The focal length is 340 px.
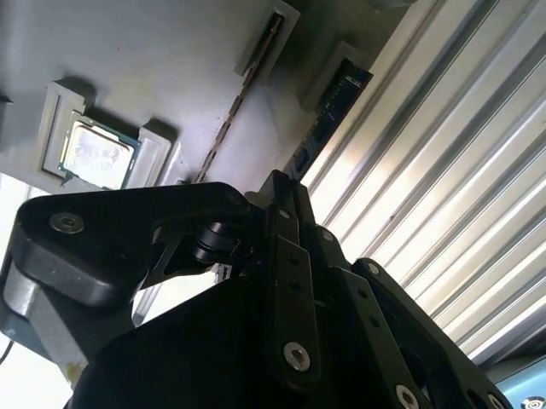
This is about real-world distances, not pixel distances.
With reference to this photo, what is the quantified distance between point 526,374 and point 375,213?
0.177 m

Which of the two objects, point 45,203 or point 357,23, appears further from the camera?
point 357,23

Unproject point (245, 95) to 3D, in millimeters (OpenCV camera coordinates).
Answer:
(-14, -56, 175)

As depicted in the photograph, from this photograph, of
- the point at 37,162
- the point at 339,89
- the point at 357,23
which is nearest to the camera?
the point at 339,89

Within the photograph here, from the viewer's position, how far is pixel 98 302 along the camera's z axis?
0.068 metres

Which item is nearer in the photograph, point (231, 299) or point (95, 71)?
point (231, 299)

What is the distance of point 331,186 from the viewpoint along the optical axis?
209 mm

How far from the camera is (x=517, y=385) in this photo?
0.830 feet

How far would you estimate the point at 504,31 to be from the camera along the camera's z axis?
0.167 m

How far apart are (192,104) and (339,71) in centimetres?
7.7

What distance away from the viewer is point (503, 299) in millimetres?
251

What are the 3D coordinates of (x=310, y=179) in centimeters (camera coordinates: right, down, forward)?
(2.3, -1.5, 20.6)

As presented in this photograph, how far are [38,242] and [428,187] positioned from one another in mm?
203

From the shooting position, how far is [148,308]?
10.29 inches

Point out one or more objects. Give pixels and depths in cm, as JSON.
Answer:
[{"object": "square silver processor chip", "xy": [94, 154], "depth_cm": 18.0}]

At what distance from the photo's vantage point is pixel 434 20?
0.165 meters

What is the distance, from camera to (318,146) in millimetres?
142

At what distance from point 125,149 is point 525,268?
0.903 ft
